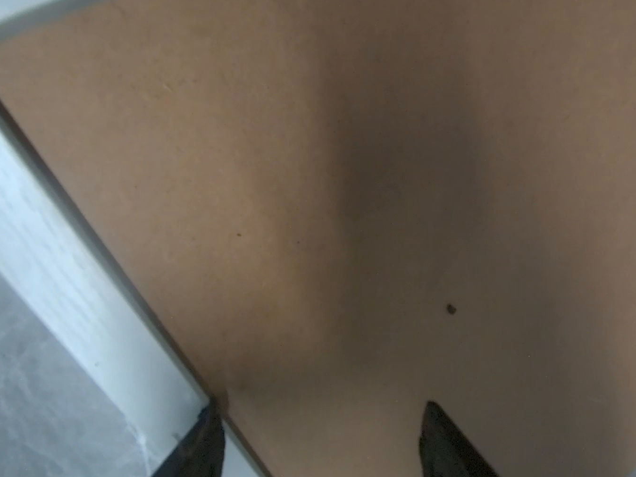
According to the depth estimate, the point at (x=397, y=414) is 4.9 inches from the camera.
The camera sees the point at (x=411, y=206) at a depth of 4.2 inches.
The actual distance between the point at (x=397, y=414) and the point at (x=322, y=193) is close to 3.5 inches.
